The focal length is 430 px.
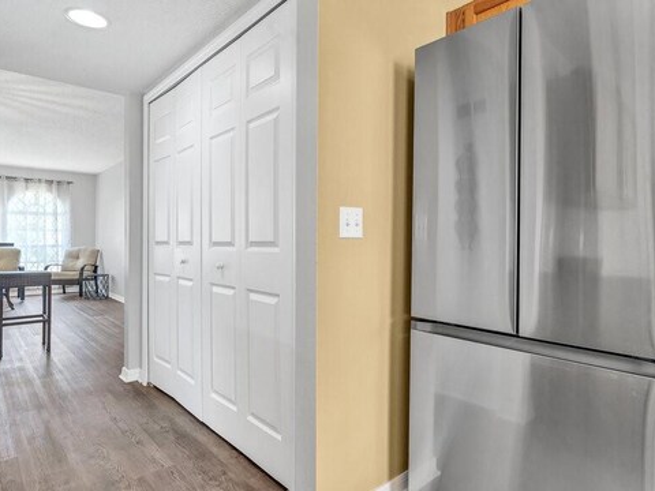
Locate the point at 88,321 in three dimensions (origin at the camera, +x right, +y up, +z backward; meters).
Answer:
(-3.00, -0.95, -5.56)

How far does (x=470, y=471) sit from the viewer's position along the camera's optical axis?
4.63 feet

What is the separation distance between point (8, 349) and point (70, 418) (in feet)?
7.16

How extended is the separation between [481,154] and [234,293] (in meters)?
1.35

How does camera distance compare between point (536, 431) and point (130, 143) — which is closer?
point (536, 431)

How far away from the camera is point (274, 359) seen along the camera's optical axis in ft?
6.13

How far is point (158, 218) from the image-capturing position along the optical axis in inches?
117

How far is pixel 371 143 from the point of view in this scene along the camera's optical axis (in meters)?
1.63

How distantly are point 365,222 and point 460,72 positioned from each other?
2.00 feet

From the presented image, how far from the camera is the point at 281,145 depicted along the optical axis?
181cm

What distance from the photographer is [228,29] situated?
2.16 m

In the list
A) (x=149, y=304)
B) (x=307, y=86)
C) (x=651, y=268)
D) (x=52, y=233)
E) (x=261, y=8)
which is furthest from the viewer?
(x=52, y=233)

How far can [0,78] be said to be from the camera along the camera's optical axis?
11.9ft

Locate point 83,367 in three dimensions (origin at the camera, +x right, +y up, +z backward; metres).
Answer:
(-1.97, -0.99, -3.59)

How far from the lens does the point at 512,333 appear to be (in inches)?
51.3

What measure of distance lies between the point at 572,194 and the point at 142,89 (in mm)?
2948

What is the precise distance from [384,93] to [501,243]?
0.75 meters

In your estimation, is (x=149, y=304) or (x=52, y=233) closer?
(x=149, y=304)

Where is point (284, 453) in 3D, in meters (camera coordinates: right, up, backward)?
(-0.18, -0.87, -1.82)

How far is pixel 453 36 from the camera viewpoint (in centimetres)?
146

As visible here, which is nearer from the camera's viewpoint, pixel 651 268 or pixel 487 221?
pixel 651 268

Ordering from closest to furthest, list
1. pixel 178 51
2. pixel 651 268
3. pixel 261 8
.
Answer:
pixel 651 268 < pixel 261 8 < pixel 178 51

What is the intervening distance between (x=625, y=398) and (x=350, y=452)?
3.01 feet
